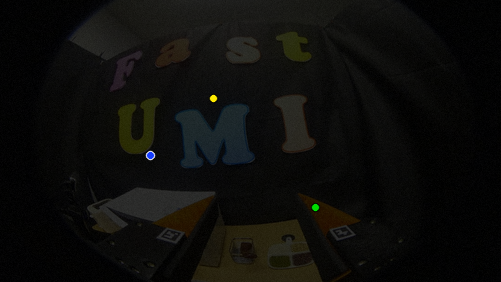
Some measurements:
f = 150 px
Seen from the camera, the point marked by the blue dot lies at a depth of 60.9 cm.
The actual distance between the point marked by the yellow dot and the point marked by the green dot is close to 65.0 cm.
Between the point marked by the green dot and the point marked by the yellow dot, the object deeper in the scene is the point marked by the yellow dot.
